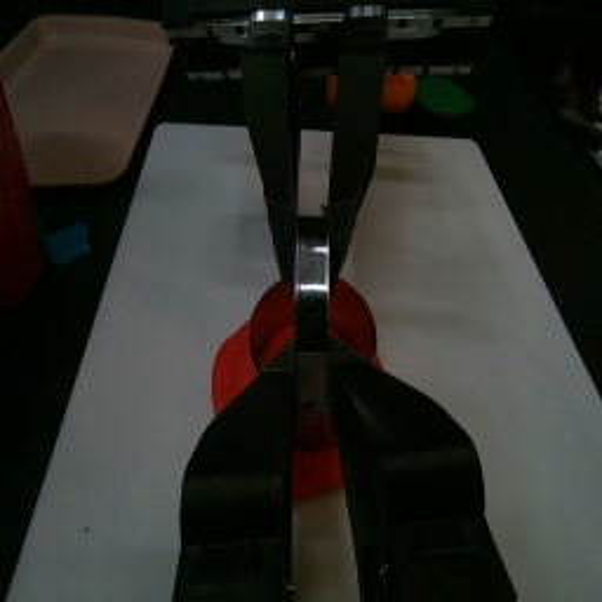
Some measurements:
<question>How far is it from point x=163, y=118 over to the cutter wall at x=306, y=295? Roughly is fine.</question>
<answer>224 mm</answer>
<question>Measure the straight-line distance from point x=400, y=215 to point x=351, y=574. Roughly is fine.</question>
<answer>167 mm</answer>
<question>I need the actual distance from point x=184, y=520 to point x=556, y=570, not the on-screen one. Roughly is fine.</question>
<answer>154 mm</answer>
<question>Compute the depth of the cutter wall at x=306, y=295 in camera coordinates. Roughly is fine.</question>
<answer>117 mm</answer>
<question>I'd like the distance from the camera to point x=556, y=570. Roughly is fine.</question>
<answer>145 mm</answer>
